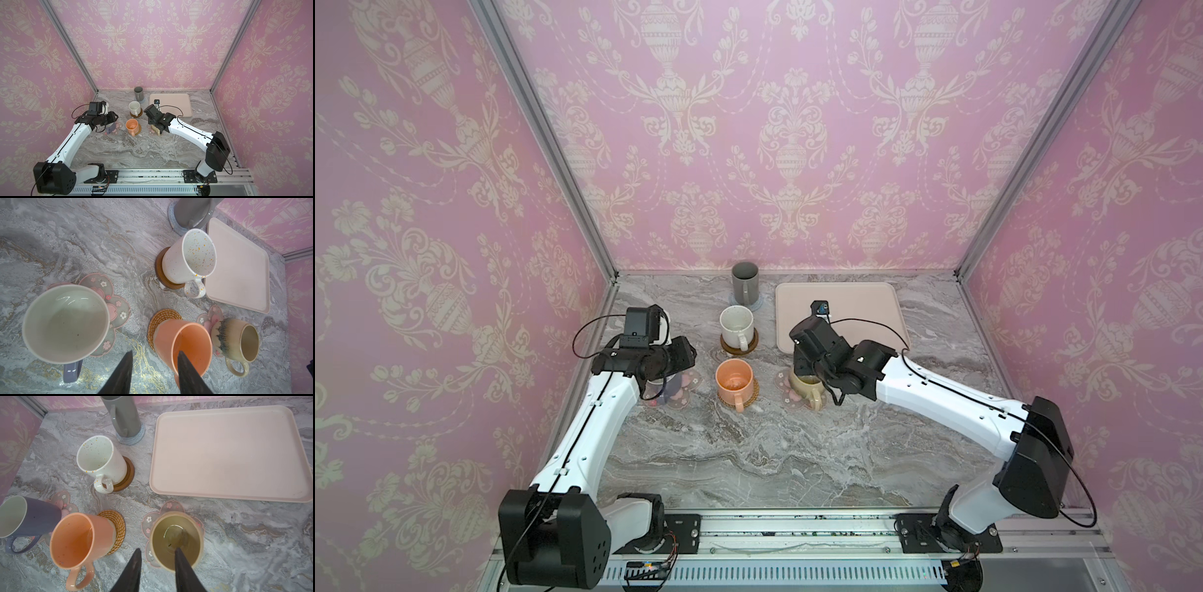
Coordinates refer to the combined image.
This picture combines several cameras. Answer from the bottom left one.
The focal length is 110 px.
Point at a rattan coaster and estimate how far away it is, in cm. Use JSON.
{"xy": [118, 527], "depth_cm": 29.0}
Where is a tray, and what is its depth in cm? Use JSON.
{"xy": [228, 452], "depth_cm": 30.9}
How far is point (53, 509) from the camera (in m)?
0.31
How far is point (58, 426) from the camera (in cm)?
45.0
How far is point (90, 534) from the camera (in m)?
0.29
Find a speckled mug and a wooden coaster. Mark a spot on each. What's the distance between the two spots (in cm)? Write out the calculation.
Speckled mug: pixel (101, 456), depth ≈ 30.9 cm
Wooden coaster: pixel (130, 472), depth ≈ 32.6 cm
Offset across the image ≈ 8.6 cm
Depth offset = 32.6 − 30.9 = 1.7 cm
Distance = √(offset across the image² + depth offset²) = √(8.6² + 1.7²) = 8.8 cm
